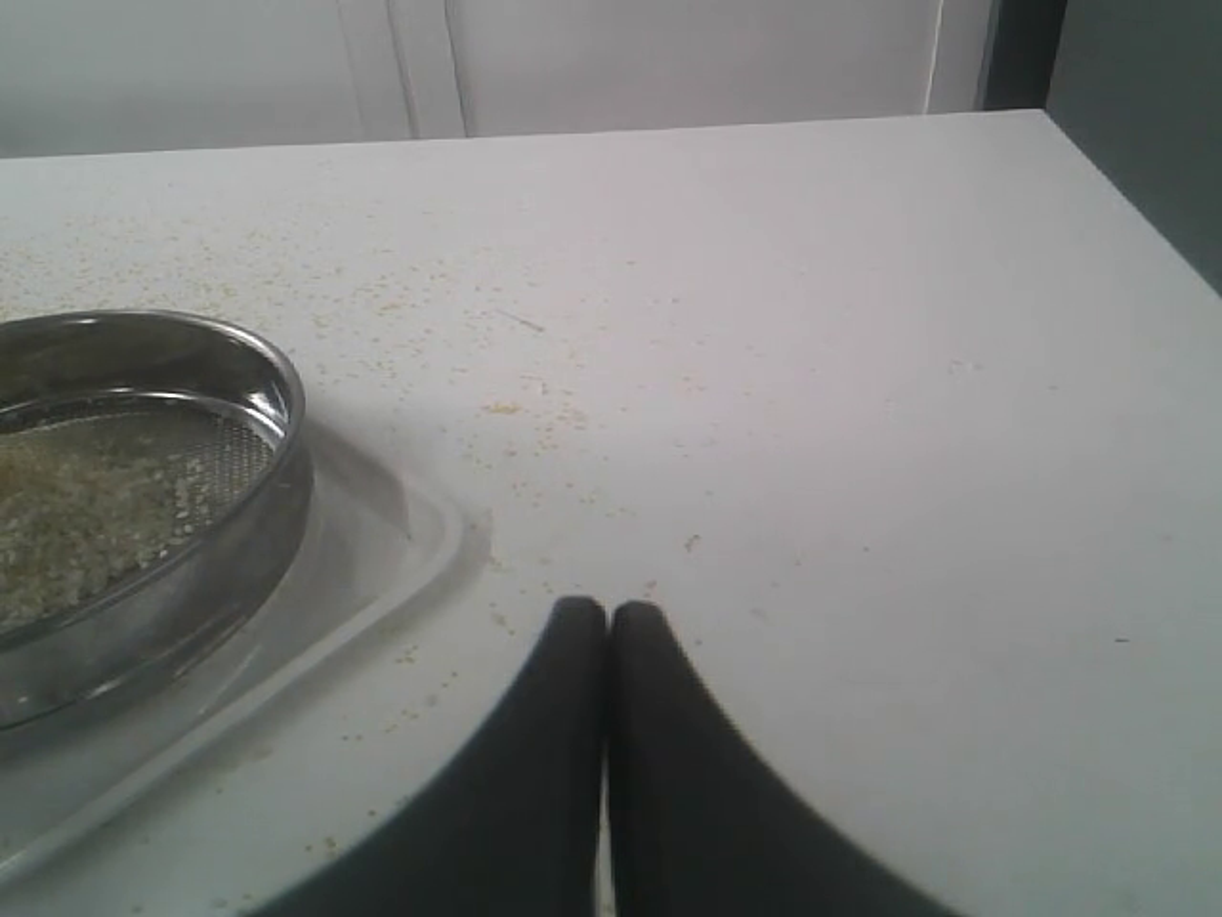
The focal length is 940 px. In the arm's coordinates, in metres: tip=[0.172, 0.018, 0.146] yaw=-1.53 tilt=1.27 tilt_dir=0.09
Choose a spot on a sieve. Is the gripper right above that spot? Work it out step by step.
Sieve: pixel (258, 490)
Spot straight below the gripper: below the image
Offset right in the image ≈ -0.122 m
Offset up in the image ≈ 0.148 m
Image right, in the arm's axes = (cos(yaw), sin(yaw)) = (cos(-1.53), sin(-1.53)) = (0.041, -0.999)
Image up, in the arm's axes = (-sin(yaw), cos(yaw)) = (0.999, 0.041)
Move = offset right × image right + offset up × image up = -0.122 × (0.041, -0.999) + 0.148 × (0.999, 0.041) = (0.143, 0.128) m
Target = tip + move = (0.172, 0.018) + (0.143, 0.128) = (0.315, 0.146) m
Distance to move = √(0.143² + 0.128²) = 0.192 m
Lined up (within 0.02 m)? 0.192 ≥ 0.02, so no
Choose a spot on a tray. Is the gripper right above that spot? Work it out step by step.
Tray: pixel (363, 574)
Spot straight below the gripper: below the image
Offset right in the image ≈ -0.103 m
Offset up in the image ≈ 0.155 m
Image right, in the arm's axes = (cos(yaw), sin(yaw)) = (cos(-1.53), sin(-1.53)) = (0.041, -0.999)
Image up, in the arm's axes = (-sin(yaw), cos(yaw)) = (0.999, 0.041)
Move = offset right × image right + offset up × image up = -0.103 × (0.041, -0.999) + 0.155 × (0.999, 0.041) = (0.151, 0.109) m
Target = tip + move = (0.172, 0.018) + (0.151, 0.109) = (0.323, 0.127) m
Distance to move = √(0.151² + 0.109²) = 0.186 m
Lined up (within 0.02 m)? 0.186 ≥ 0.02, so no
